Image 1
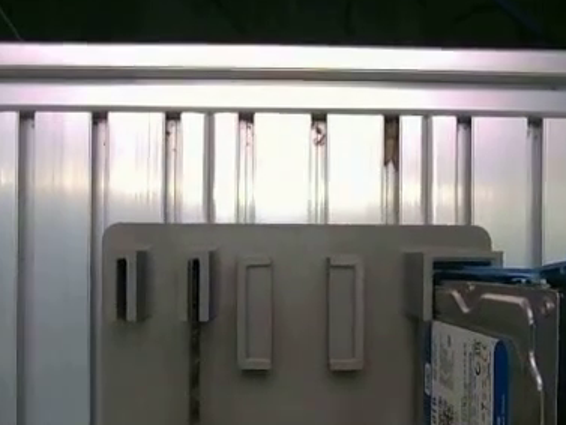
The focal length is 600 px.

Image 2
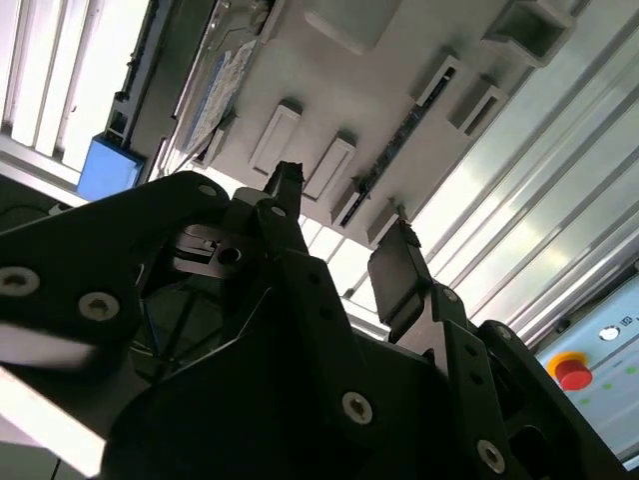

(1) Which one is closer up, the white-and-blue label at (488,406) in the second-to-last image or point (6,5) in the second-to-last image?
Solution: the white-and-blue label at (488,406) in the second-to-last image
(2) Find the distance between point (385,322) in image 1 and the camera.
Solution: roughly 31.3 cm
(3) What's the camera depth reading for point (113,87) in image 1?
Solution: roughly 32.9 cm
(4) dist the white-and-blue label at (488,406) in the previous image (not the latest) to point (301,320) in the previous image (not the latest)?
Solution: roughly 11.9 cm
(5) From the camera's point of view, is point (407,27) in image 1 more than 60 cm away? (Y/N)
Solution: Y
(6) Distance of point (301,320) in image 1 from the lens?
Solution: roughly 31.1 cm
